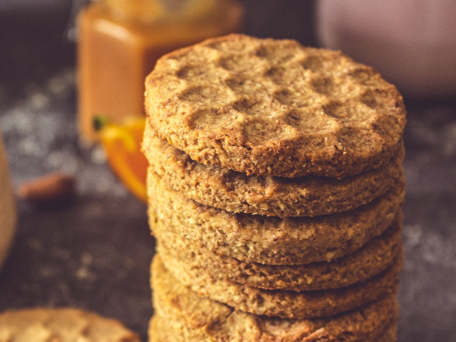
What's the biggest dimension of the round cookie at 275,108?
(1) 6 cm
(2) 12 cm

(1)

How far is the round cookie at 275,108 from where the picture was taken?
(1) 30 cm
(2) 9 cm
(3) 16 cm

(1)

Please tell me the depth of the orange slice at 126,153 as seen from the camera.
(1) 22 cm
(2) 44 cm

(2)

